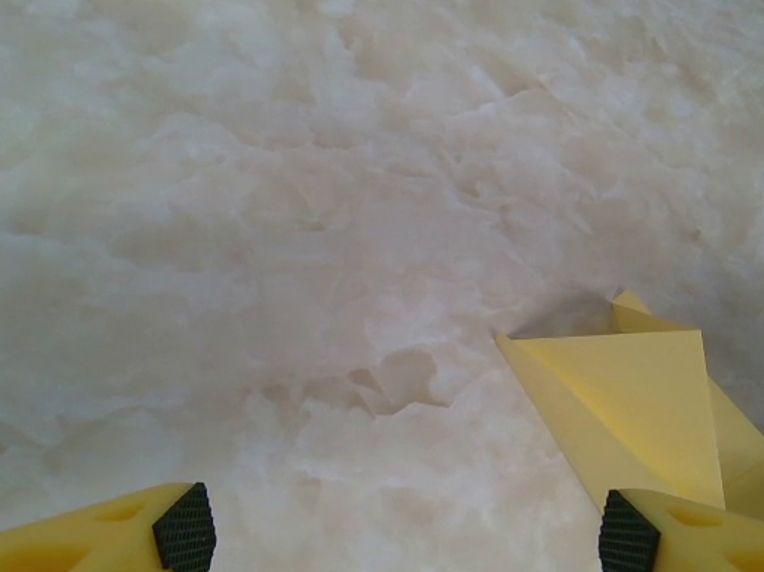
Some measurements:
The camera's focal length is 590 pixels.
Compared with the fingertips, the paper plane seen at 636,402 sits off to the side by 9.4 centimetres to the right.
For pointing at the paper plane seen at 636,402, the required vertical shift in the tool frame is down.
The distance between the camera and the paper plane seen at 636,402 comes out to 23.9 centimetres.
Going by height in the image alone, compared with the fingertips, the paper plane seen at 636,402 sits higher.
